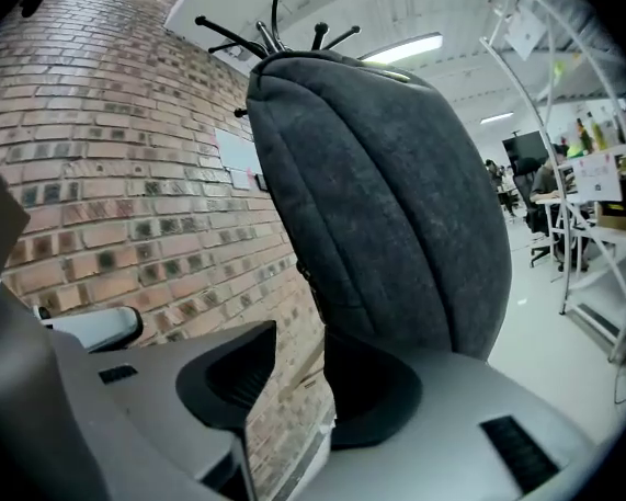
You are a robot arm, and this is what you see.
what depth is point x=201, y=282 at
The depth is 424 mm.

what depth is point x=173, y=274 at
The depth is 359 mm.

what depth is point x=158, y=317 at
The depth is 296 mm.

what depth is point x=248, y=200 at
The depth is 670 mm.

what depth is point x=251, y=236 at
The depth is 645 mm.

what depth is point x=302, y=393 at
The depth is 640 mm.

